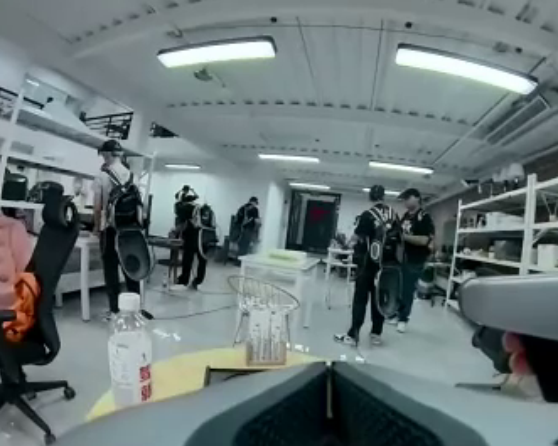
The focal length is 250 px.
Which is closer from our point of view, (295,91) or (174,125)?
(295,91)

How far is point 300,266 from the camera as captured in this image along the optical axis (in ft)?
7.00

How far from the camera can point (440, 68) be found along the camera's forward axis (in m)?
1.58

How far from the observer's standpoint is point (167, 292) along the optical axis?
3.44 m

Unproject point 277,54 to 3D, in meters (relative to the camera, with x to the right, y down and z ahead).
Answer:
(-0.075, -1.787, 2.471)

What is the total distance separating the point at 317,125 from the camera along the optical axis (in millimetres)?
4031

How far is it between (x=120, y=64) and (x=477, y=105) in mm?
4494

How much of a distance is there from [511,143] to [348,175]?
285.8 centimetres

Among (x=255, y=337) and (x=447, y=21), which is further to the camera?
(x=447, y=21)

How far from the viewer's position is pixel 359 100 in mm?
3059

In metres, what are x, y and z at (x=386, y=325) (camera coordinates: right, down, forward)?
(1.331, 1.310, 2.847)

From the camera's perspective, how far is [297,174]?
4.92 m

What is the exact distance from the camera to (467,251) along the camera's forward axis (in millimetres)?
3362

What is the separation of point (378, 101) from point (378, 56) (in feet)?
2.94

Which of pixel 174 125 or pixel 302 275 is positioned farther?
pixel 174 125

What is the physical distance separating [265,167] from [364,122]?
2.28 m

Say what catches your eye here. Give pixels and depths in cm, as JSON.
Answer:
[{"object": "table", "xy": [181, 376], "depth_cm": 50.0}]

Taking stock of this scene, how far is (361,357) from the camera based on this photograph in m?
2.01
